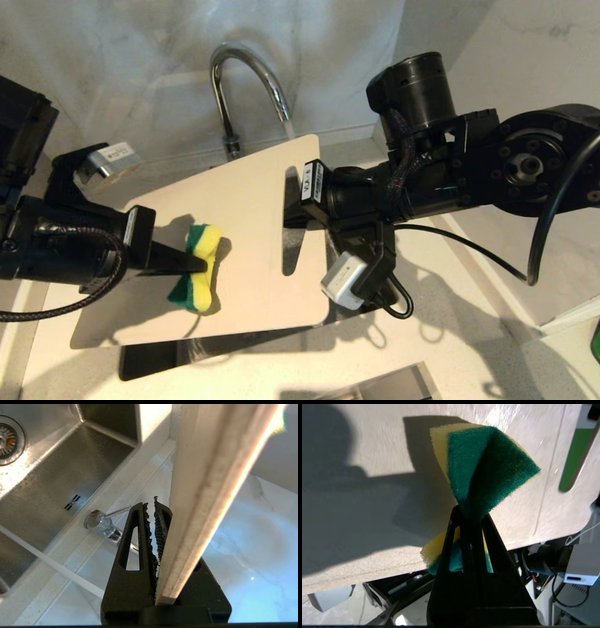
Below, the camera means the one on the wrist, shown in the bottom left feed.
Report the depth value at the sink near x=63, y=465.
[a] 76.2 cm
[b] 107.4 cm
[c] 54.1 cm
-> c
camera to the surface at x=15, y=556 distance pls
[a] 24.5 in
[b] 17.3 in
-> b
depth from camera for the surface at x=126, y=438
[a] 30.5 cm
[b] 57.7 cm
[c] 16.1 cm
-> b
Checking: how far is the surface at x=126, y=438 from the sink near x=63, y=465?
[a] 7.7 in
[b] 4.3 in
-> a
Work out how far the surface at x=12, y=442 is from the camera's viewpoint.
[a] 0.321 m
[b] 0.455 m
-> b
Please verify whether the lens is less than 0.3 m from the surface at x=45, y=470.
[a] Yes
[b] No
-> b
